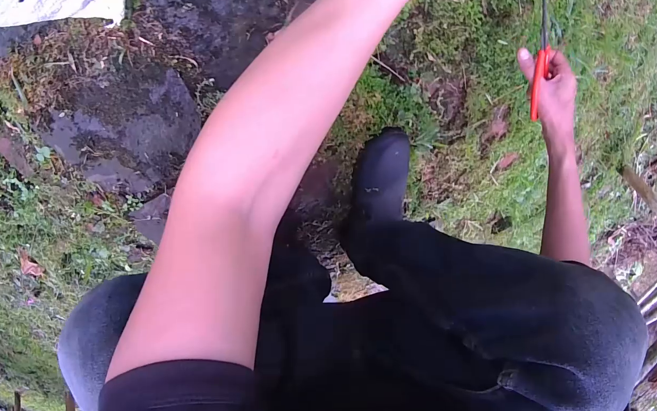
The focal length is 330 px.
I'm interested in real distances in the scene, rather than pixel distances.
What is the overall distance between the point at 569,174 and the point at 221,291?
403mm

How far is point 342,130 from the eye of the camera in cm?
44.3

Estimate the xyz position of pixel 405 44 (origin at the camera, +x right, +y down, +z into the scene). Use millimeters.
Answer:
(105, -222, 404)

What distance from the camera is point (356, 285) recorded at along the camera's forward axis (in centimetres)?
76.6

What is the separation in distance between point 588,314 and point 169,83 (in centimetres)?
43.3

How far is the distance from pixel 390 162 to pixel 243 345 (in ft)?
1.200

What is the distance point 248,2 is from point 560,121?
0.387 metres

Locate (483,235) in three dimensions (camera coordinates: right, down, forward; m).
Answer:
(0.445, 0.089, 0.864)

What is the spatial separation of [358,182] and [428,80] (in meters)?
0.191

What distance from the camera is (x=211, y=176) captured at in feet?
0.581

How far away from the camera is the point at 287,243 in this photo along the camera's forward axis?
0.511m

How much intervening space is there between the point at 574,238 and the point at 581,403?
0.270 meters

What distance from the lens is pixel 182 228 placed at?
0.558 ft

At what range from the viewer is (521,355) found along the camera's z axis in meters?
0.175

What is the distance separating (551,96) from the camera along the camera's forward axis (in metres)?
0.316

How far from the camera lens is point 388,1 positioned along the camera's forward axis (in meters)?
0.196

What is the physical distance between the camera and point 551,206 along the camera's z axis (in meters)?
0.363

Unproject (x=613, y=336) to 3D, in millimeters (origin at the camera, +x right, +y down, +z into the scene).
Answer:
(179, 85, 134)
